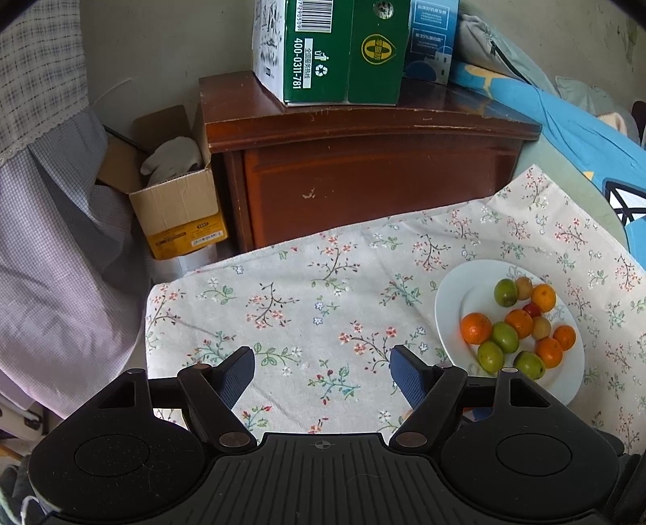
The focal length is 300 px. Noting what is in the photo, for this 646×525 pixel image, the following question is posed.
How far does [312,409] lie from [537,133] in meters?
0.51

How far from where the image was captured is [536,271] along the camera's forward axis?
352 mm

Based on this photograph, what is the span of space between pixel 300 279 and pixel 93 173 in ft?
1.03

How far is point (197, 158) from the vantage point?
460 millimetres

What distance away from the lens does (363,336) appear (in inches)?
11.02

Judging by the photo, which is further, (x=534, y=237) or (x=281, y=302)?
(x=534, y=237)

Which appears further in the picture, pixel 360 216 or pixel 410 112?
pixel 360 216

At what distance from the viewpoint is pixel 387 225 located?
373 millimetres

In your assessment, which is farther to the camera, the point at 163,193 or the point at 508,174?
the point at 508,174

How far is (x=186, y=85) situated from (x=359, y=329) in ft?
1.92

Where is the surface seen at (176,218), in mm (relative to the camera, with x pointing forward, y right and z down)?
(390, -210, -87)

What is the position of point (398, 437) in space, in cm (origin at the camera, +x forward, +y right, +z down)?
(6.2, 1.7, 3.7)

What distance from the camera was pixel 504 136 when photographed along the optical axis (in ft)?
1.10

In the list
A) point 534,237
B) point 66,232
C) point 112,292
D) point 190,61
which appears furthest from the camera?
point 190,61

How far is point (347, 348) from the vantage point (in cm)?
27.1

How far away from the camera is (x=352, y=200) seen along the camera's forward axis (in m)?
0.34

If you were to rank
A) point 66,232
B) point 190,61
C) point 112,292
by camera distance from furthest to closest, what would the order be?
1. point 190,61
2. point 112,292
3. point 66,232

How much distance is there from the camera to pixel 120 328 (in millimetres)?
374

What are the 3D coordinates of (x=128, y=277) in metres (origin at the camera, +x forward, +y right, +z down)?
(0.396, -0.301, -0.002)

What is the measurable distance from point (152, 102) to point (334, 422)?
65.2cm

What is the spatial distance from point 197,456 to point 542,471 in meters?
0.07

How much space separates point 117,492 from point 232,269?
0.972ft

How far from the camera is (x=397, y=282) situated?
327 mm
